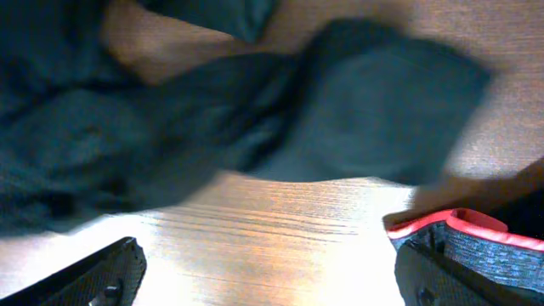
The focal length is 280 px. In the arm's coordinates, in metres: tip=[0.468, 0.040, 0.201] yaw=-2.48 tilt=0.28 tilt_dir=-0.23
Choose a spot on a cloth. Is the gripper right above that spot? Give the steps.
Cloth: at (352, 109)
Spot straight below the gripper: (303, 147)
Error right in the image ≈ 0.045 m
Error up in the image ≈ 0.040 m
Image right, in the arm's axes = (cos(yaw), sin(yaw)) = (cos(-2.48), sin(-2.48)) = (-0.789, -0.614)
Image up, in the arm's axes = (-sin(yaw), cos(yaw)) = (0.614, -0.789)
Move = error right · image right + error up · image up = 0.045 · (-0.789, -0.614) + 0.040 · (0.614, -0.789) = (-0.011, -0.059) m
Goal = tip + move = (0.468, 0.040) + (-0.011, -0.059) = (0.457, -0.019) m
Length of the move = √((-0.011)² + (-0.059)²) = 0.060 m
Lined up (within 0.02 m)? 0.060 ≥ 0.02, so no
